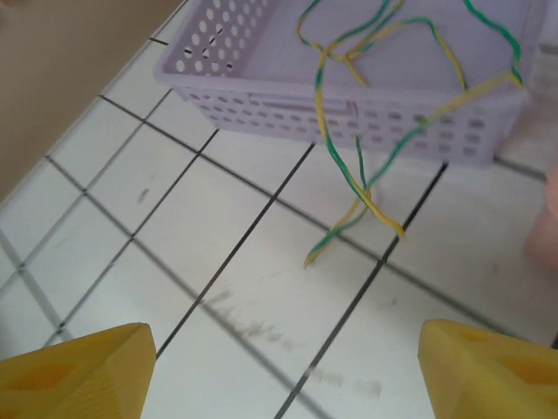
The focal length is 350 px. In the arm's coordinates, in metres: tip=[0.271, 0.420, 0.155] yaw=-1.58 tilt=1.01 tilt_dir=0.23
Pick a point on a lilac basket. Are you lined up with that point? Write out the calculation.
Lilac basket: pixel (235, 60)
Spot straight below the gripper: (367, 372)
Gap right in the picture ≈ -0.086 m
Gap up in the picture ≈ 0.281 m
Picture right, in the arm's axes = (cos(yaw), sin(yaw)) = (cos(-1.58), sin(-1.58)) = (-0.009, -1.000)
Picture up, in the arm's axes = (-sin(yaw), cos(yaw)) = (1.000, -0.009)
Move = gap right * picture right + gap up * picture up = -0.086 * (-0.009, -1.000) + 0.281 * (1.000, -0.009) = (0.282, 0.083) m
New position = tip + move = (0.271, 0.420) + (0.282, 0.083) = (0.553, 0.503) m
Length of the move = sqrt(0.282^2 + 0.083^2) = 0.294 m
Lined up (within 0.02 m)? 0.294 >= 0.02, so no
